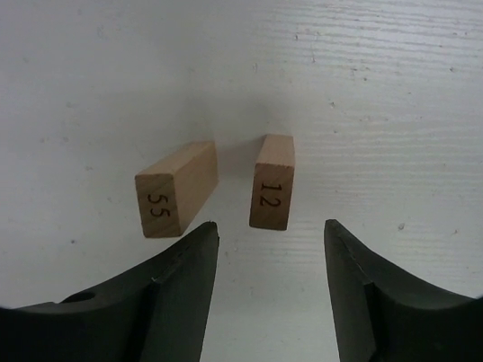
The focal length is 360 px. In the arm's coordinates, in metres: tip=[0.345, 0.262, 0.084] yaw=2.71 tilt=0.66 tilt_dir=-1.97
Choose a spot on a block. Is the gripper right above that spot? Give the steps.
Block: pixel (276, 159)
Spot straight below the gripper: (276, 195)
Gap right in the image ≈ 0.004 m
Gap up in the image ≈ 0.030 m
Image right, in the arm's axes = (cos(yaw), sin(yaw)) = (cos(2.71), sin(2.71)) = (-0.908, 0.418)
Image up, in the arm's axes = (-sin(yaw), cos(yaw)) = (-0.418, -0.908)
Move = gap right × image right + gap up × image up = 0.004 × (-0.908, 0.418) + 0.030 × (-0.418, -0.908) = (-0.016, -0.026) m
New position = tip + move = (0.345, 0.262) + (-0.016, -0.026) = (0.329, 0.236) m
Distance to move = √((-0.016)² + (-0.026)²) = 0.031 m
Lined up (within 0.02 m)? 0.031 ≥ 0.02, so no
